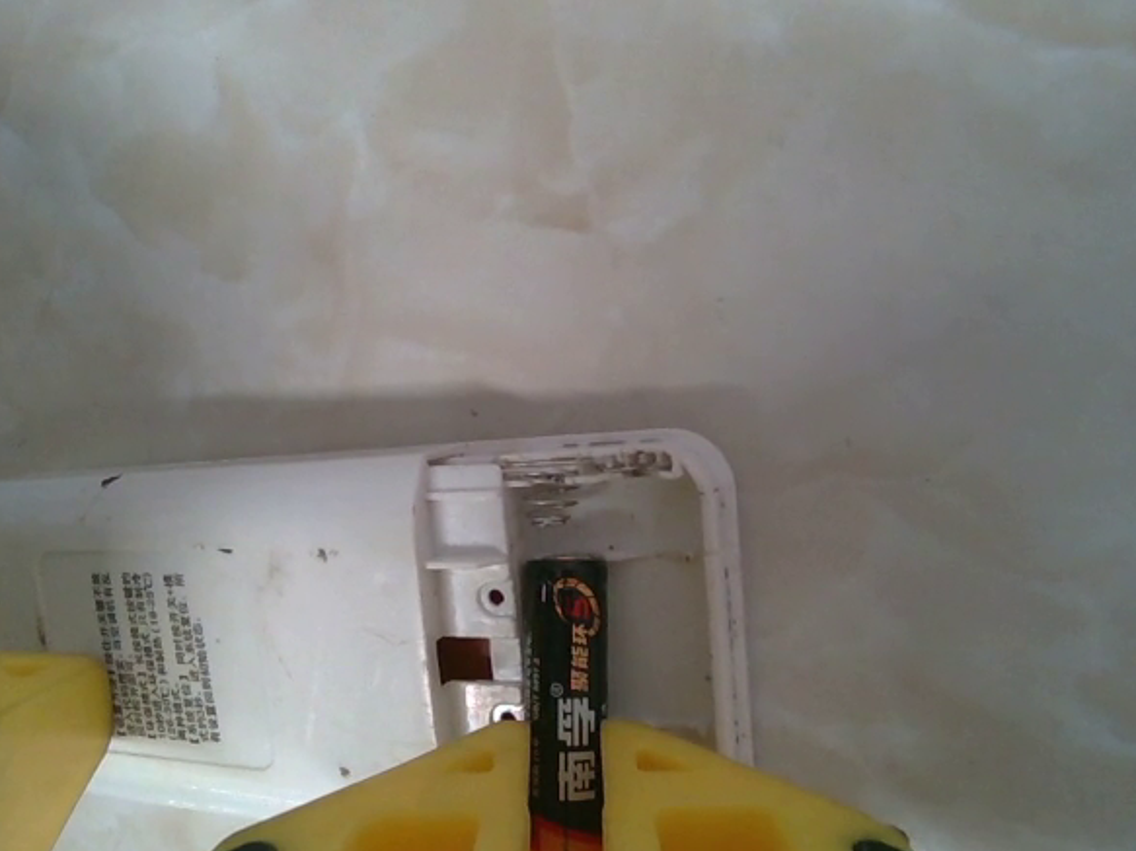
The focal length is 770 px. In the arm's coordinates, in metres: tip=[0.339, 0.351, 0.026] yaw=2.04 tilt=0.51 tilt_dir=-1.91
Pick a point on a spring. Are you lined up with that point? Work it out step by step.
Spring: pixel (556, 507)
Going straight down, the gripper lands at: (564, 761)
Offset right in the picture ≈ -0.006 m
Offset up in the picture ≈ 0.029 m
Picture right, in the arm's axes = (cos(yaw), sin(yaw)) = (cos(2.04), sin(2.04)) = (-0.452, 0.892)
Picture up, in the arm's axes = (-sin(yaw), cos(yaw)) = (-0.892, -0.452)
Move = offset right * picture right + offset up * picture up = -0.006 * (-0.452, 0.892) + 0.029 * (-0.892, -0.452) = (-0.023, -0.018) m
Goal = tip + move = (0.339, 0.351) + (-0.023, -0.018) = (0.316, 0.333) m
Length of the move = sqrt((-0.023)^2 + (-0.018)^2) = 0.029 m
Lined up (within 0.02 m)? 0.029 >= 0.02, so no
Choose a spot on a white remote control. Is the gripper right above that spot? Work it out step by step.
White remote control: pixel (228, 581)
Going straight down, the gripper lands at: (564, 761)
Offset right in the picture ≈ -0.046 m
Offset up in the picture ≈ 0.019 m
Picture right, in the arm's axes = (cos(yaw), sin(yaw)) = (cos(2.04), sin(2.04)) = (-0.452, 0.892)
Picture up, in the arm's axes = (-sin(yaw), cos(yaw)) = (-0.892, -0.452)
Move = offset right * picture right + offset up * picture up = -0.046 * (-0.452, 0.892) + 0.019 * (-0.892, -0.452) = (0.004, -0.050) m
Goal = tip + move = (0.339, 0.351) + (0.004, -0.050) = (0.343, 0.301) m
Length of the move = sqrt(0.004^2 + (-0.050)^2) = 0.050 m
Lined up (within 0.02 m)? 0.050 >= 0.02, so no
